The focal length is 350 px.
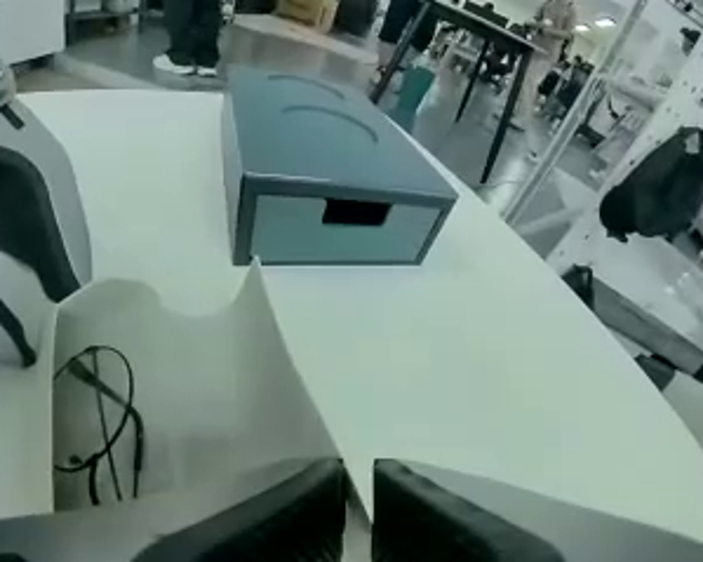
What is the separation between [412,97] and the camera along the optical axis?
243.3 cm

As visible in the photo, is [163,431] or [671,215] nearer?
[163,431]

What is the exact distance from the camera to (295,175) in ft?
0.682

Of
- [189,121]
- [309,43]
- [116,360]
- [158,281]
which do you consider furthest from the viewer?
[309,43]

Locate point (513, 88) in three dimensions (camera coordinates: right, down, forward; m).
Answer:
(0.763, -0.919, 1.489)

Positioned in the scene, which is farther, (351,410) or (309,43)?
(309,43)

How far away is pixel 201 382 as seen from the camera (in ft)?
0.561

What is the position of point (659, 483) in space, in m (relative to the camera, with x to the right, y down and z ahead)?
(0.232, 0.151, 0.194)

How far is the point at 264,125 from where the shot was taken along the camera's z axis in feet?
0.811

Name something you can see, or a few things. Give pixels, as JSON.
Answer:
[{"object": "raised lid", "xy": [288, 382]}]

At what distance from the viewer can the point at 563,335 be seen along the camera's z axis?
0.285 m

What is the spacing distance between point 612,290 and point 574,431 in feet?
2.256

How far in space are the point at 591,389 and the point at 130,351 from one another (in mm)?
322

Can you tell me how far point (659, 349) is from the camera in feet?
2.504

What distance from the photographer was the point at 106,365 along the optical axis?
15.7 cm

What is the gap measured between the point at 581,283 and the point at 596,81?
711 mm

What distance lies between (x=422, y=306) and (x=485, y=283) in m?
0.083

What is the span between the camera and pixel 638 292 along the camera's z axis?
0.708 meters
